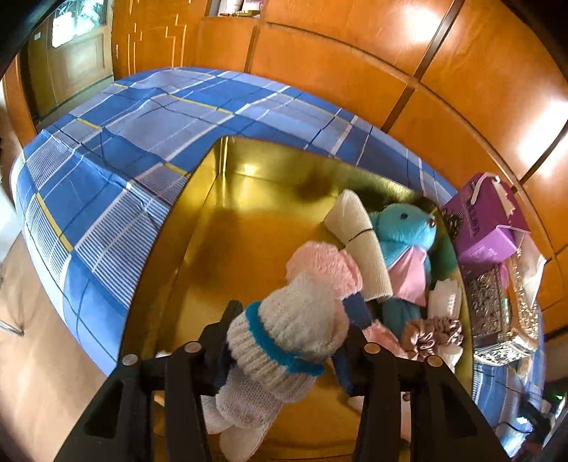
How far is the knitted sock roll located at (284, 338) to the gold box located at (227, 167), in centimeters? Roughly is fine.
About 20 cm.
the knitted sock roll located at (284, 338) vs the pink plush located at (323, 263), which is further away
The pink plush, it's more distant.
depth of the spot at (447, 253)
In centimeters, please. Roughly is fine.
The spot at (447, 253) sits about 20 cm away.
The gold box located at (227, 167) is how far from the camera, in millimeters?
The depth is 226 mm.
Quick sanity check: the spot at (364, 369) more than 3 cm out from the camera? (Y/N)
Y
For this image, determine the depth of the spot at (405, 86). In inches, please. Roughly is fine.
About 12 in.
